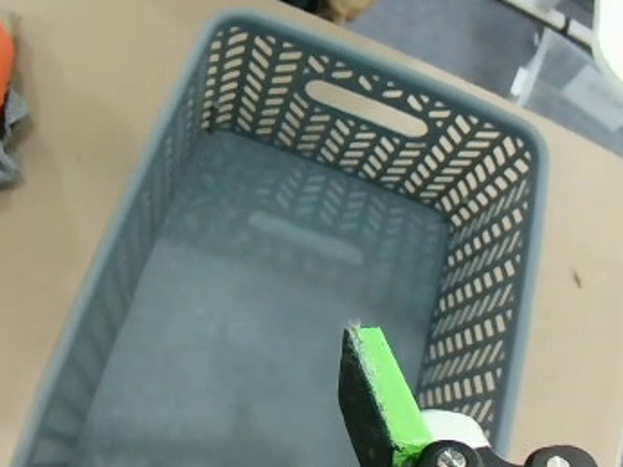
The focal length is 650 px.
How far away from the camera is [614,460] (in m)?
0.452

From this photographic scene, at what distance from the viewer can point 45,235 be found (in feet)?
1.365

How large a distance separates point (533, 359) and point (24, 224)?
0.377 meters

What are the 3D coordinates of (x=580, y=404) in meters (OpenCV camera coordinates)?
(0.205, 0.132, 0.463)

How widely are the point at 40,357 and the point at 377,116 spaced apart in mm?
301

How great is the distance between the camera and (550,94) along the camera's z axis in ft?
5.487

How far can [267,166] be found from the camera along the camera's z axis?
1.540ft

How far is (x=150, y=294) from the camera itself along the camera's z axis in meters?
0.416

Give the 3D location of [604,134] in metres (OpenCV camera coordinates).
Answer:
(0.819, -0.267, 1.697)

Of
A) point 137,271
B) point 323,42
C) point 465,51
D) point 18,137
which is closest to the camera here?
point 323,42

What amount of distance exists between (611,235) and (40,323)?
0.455 meters

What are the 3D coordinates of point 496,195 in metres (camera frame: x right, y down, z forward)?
(0.123, -0.024, 0.427)

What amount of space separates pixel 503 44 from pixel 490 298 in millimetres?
1574

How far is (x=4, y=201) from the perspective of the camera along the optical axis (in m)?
0.416

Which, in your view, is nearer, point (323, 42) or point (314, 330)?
point (323, 42)

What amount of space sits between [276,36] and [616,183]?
353mm

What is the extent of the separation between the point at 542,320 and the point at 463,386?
14.3 cm

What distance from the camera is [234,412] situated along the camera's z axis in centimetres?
40.3

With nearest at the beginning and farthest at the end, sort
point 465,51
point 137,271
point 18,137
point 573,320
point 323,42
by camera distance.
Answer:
point 323,42
point 137,271
point 18,137
point 573,320
point 465,51

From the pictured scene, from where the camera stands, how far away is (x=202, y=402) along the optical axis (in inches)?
15.75

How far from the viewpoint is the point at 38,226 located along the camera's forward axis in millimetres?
417

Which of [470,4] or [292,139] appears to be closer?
[292,139]
